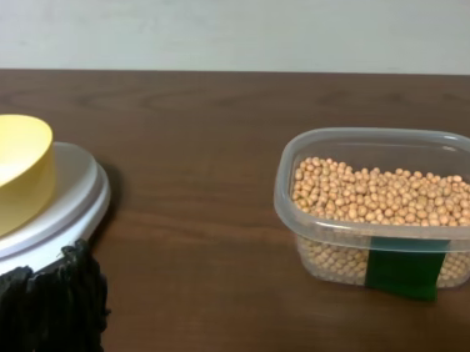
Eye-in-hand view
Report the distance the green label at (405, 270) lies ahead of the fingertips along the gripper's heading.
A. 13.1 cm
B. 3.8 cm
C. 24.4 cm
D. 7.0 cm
A
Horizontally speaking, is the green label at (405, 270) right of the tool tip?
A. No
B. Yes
B
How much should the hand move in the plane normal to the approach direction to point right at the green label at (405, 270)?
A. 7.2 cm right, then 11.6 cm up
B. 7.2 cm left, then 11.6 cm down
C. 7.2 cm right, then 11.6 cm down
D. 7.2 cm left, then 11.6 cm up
C
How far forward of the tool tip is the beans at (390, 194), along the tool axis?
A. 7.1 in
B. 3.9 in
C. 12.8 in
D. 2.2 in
A
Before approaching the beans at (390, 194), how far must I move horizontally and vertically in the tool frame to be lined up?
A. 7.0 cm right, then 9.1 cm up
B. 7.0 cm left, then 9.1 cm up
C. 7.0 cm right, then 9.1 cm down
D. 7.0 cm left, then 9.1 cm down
C
